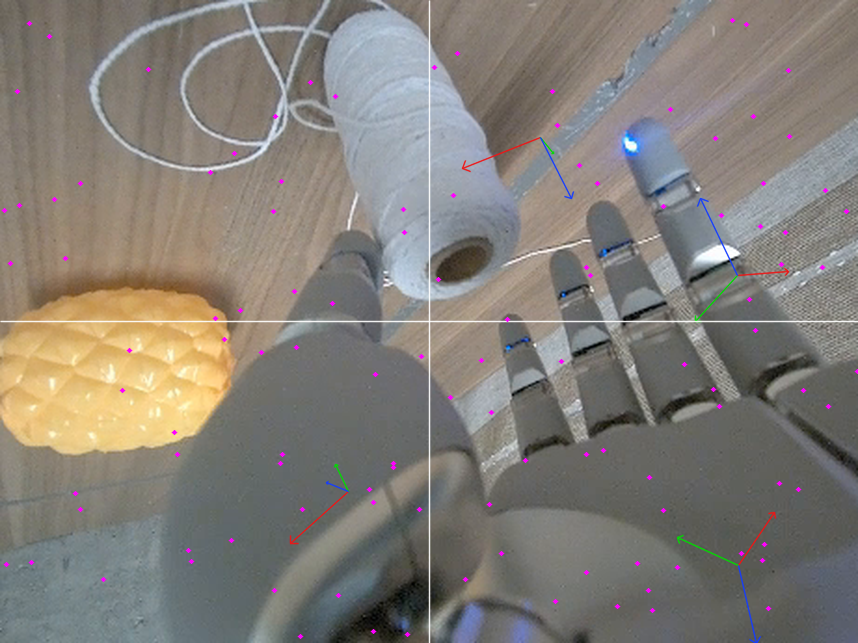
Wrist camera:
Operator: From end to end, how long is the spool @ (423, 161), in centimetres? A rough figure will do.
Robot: 11
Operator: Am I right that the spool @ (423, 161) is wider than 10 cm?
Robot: No.
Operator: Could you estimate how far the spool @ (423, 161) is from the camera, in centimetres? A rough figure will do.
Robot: 13
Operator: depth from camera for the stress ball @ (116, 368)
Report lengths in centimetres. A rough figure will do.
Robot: 21
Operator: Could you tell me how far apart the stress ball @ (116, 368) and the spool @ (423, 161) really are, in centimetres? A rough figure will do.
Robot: 20
